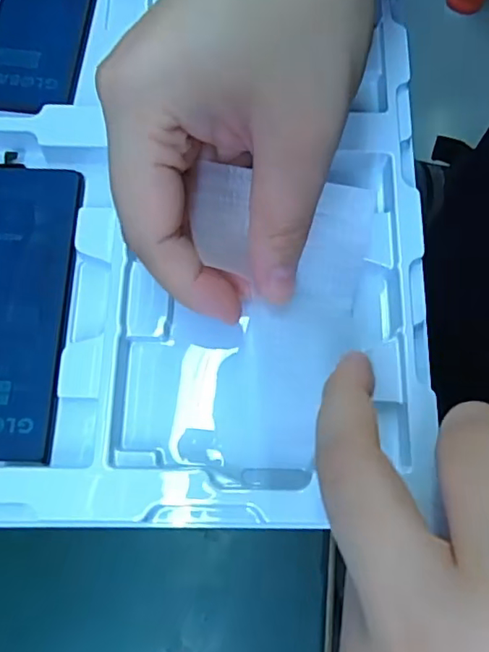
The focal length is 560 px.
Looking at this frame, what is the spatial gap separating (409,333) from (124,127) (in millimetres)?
117

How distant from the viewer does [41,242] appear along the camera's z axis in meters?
0.21

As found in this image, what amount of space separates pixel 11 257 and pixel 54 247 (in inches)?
0.63

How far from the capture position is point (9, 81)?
8.82 inches

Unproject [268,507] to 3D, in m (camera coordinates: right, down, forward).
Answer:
(0.008, 0.057, 0.179)

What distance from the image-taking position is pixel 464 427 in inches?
5.43

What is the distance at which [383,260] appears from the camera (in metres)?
0.20

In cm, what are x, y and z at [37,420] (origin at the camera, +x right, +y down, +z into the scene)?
(-7.0, 3.1, 19.3)

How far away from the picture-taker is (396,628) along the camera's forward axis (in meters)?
0.11

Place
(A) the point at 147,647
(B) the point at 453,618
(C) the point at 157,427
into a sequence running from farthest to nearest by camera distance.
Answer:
1. (A) the point at 147,647
2. (C) the point at 157,427
3. (B) the point at 453,618

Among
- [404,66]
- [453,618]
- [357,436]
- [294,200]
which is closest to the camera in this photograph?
[453,618]

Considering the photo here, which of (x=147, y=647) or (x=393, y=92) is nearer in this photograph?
(x=393, y=92)

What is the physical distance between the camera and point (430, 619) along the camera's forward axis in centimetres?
11.0

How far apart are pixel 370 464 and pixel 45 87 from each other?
19.3 cm

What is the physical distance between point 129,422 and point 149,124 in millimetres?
101

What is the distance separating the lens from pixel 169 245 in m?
0.16

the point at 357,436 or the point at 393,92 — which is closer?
the point at 357,436

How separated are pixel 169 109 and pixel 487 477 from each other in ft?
0.39

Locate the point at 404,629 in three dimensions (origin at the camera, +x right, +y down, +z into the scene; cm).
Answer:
(3.2, 6.0, 11.3)

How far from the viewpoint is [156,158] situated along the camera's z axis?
0.15 meters

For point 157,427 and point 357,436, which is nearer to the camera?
point 357,436

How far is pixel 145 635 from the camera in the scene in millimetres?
298

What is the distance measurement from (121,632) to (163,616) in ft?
0.07
